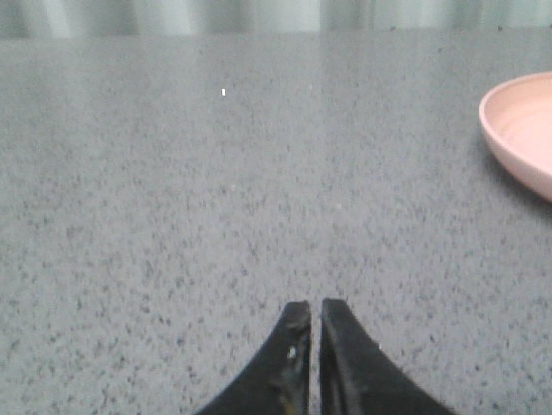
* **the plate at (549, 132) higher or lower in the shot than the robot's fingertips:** higher
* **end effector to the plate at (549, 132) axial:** 9.1 inches
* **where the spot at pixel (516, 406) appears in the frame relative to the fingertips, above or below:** below
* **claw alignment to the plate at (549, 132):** right by 6.4 inches, then up by 0.4 inches
